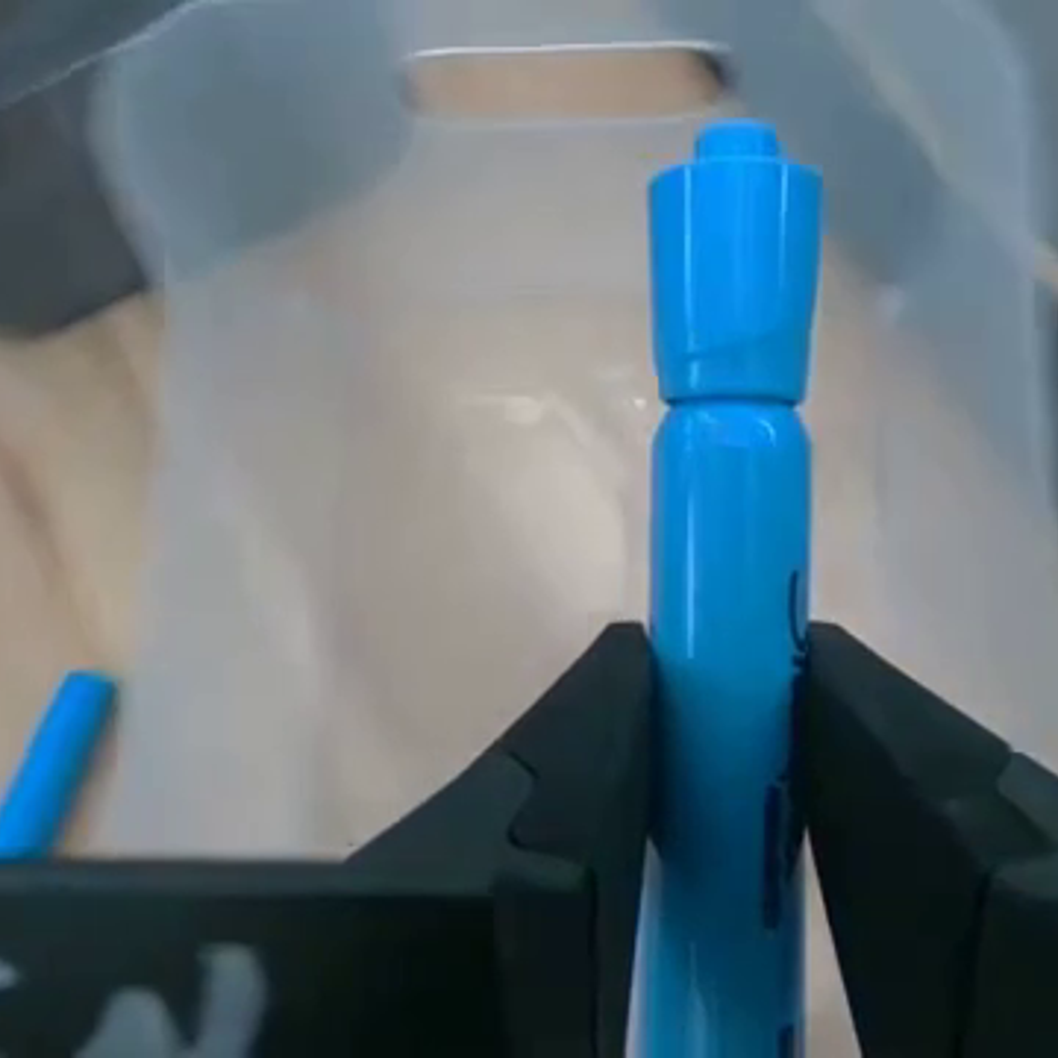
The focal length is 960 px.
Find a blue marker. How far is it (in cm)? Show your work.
Location: (721, 504)
Edge pixels: (651, 588), (806, 591)
Apparent size = sqrt((806 - 651)^2 + (591 - 588)^2) = 155 px
Real size ≈ 1.6 cm
Distance from the camera = focal length * real size / apparent size = 960 * 1.6 / 155 = 9.9 cm
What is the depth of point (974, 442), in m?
0.21
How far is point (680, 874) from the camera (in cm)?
9.7
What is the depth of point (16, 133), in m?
0.17
